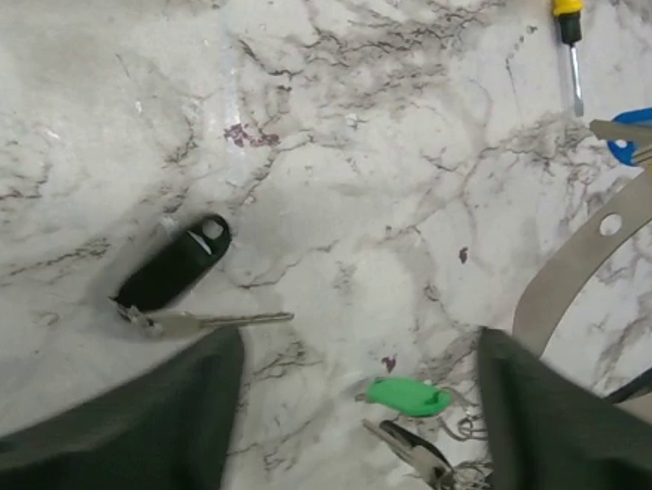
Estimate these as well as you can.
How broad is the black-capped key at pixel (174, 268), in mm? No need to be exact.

It measures about 16 millimetres.

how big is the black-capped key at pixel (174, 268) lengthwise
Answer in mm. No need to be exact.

It measures roughly 50 millimetres.

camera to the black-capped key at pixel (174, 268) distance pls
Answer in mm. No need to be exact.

Depth: 209 millimetres.

